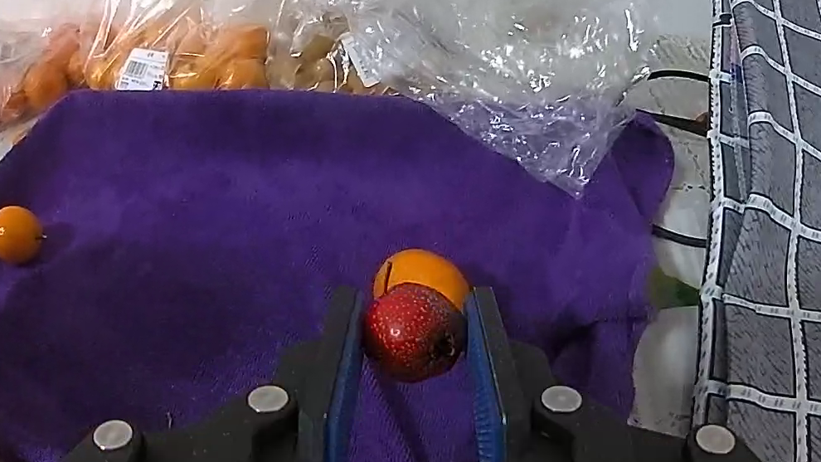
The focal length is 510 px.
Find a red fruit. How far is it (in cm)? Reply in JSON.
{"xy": [415, 333], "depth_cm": 10.7}
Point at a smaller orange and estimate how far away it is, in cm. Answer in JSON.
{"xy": [19, 235], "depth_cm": 20.5}
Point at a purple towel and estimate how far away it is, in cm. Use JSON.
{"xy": [207, 221], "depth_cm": 23.6}
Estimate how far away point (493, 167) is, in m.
0.23
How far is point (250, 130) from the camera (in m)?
0.26
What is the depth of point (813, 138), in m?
0.19
